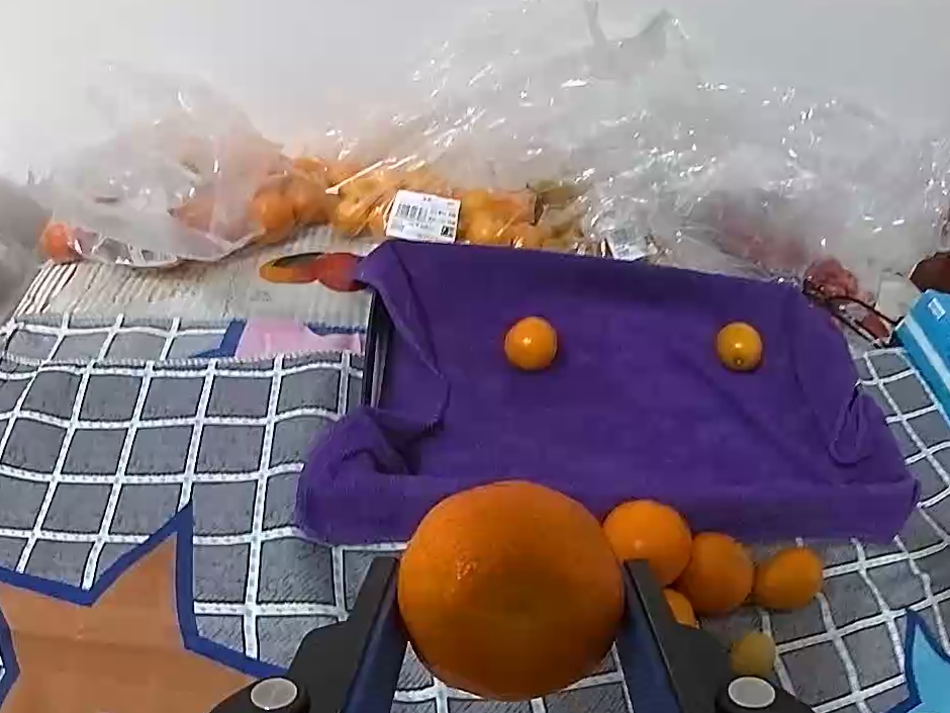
What's the minimum gripper opening that fits around the large orange at pixel (506, 574)? Measure in inches. Use a full sentence.
The large orange at pixel (506, 574) is approximately 1.5 inches in width.
At what distance from the camera does the large orange at pixel (506, 574) appear? Measure in inches. Use a full sentence.
From where the picture was taken, the large orange at pixel (506, 574) is about 3.7 inches away.
